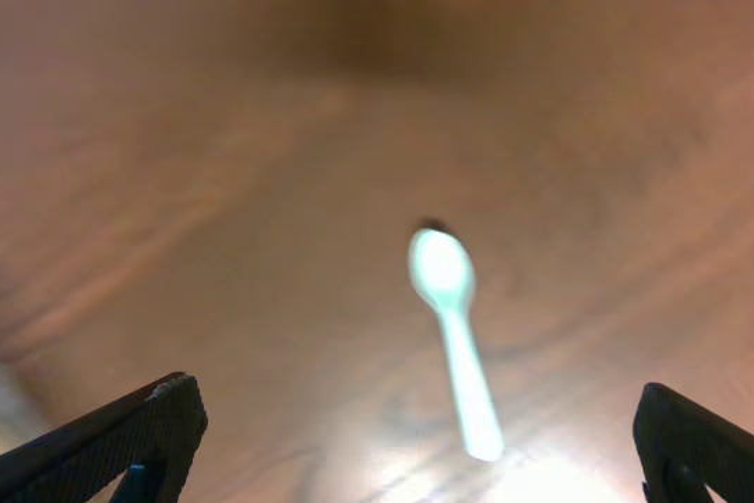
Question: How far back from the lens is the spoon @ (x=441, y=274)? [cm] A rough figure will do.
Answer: 31 cm

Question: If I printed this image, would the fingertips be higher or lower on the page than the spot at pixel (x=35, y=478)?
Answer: higher

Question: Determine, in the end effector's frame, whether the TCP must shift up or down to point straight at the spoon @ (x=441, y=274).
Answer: down

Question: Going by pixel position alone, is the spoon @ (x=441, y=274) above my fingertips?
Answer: yes

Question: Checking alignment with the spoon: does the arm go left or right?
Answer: right

